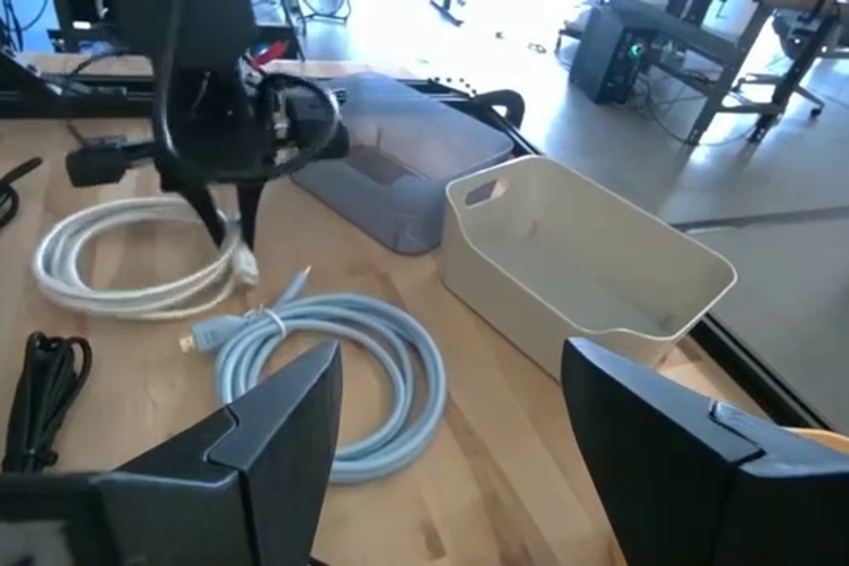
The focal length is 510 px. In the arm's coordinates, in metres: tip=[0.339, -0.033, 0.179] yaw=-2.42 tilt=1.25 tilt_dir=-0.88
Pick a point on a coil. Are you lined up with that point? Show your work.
Coil: at (88, 250)
Spot straight below the gripper: below the picture
Offset right in the picture: about -0.246 m
Offset up in the picture: about 0.243 m
Picture right, in the arm's axes = (cos(yaw), sin(yaw)) = (cos(-2.42), sin(-2.42)) = (-0.751, -0.661)
Picture up, in the arm's axes = (-sin(yaw), cos(yaw)) = (0.661, -0.751)
Move = offset right * picture right + offset up * picture up = -0.246 * (-0.751, -0.661) + 0.243 * (0.661, -0.751) = (0.345, -0.020) m
Target = tip + move = (0.339, -0.033) + (0.345, -0.020) = (0.684, -0.053) m
Length of the move = sqrt(0.345^2 + (-0.020)^2) = 0.346 m
Lined up (within 0.02 m)? 0.346 >= 0.02, so no
